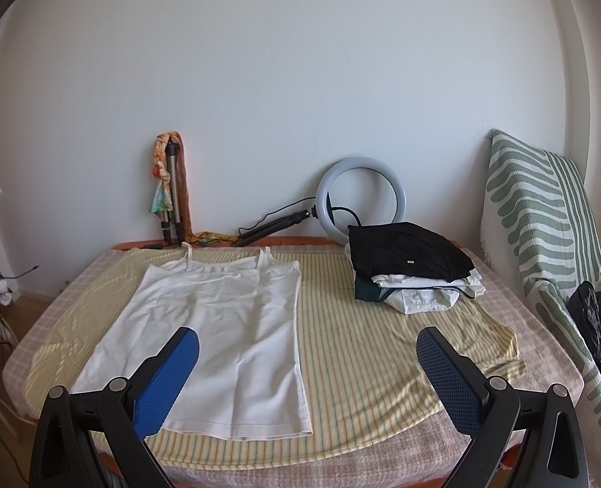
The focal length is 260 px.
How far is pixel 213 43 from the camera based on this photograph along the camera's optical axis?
20.34 inches

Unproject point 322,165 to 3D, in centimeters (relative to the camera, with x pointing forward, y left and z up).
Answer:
(68.8, -6.0, 21.9)

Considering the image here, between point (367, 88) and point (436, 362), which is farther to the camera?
point (367, 88)

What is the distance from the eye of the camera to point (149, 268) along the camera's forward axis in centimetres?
54.7

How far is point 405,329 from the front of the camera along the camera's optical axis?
15.69 inches

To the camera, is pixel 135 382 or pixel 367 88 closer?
pixel 135 382

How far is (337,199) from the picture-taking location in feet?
2.356

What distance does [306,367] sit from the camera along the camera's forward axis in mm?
340

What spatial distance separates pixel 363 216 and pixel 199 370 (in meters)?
0.600

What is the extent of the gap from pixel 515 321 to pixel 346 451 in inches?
17.98

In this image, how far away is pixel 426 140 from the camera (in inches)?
25.77

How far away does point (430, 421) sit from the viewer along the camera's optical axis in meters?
0.235

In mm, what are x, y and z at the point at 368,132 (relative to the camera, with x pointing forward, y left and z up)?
(649, -187, 311)

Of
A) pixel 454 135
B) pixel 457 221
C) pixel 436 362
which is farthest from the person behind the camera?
pixel 457 221

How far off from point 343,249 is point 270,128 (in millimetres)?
383

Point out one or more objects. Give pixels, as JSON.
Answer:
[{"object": "table", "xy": [397, 470]}]

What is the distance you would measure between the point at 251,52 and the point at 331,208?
0.497m

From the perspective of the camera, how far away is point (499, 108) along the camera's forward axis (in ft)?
1.933
